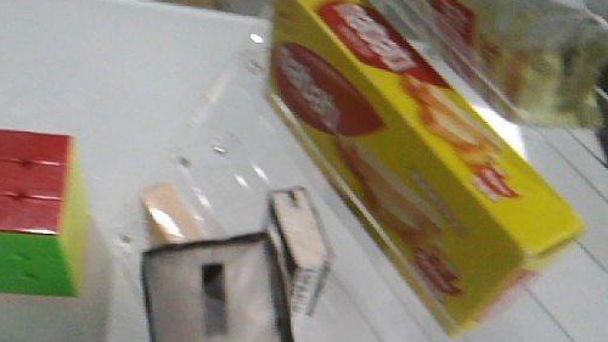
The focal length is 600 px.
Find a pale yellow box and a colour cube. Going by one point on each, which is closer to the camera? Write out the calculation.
Pale yellow box: at (467, 219), depth ≈ 28.1 cm
Colour cube: at (5, 222), depth ≈ 40.1 cm
Compare the depths: 28.1 < 40.1
Closer: pale yellow box
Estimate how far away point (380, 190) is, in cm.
33.2
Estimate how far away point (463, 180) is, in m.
0.28
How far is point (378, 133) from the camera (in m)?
0.31
